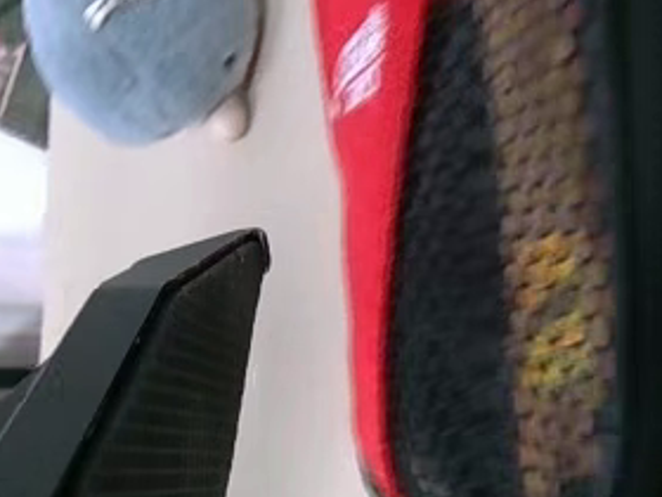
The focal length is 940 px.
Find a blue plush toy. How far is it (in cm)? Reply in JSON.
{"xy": [140, 10], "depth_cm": 30.4}
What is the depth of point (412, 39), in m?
0.16
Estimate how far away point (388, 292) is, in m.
0.16
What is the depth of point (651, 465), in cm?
9.9
